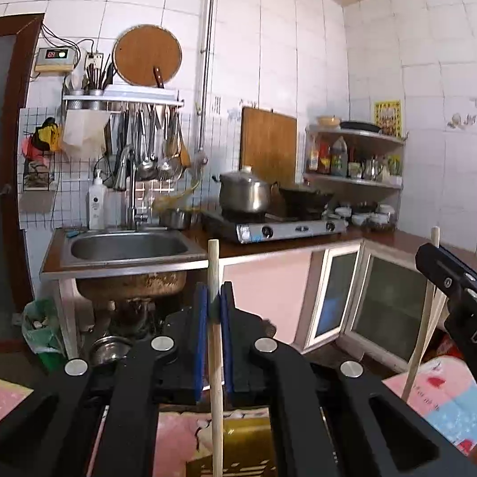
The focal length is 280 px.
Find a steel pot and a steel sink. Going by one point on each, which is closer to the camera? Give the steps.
Steel pot: pixel (246, 193), depth ≈ 120.9 cm
Steel sink: pixel (128, 246), depth ≈ 106.2 cm
Depths: 106.2 < 120.9
Answer: steel sink
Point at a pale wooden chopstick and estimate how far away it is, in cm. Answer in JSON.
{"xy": [215, 368], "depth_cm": 10.7}
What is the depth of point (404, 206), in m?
1.641
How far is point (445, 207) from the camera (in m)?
1.345
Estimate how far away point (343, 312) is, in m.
1.490
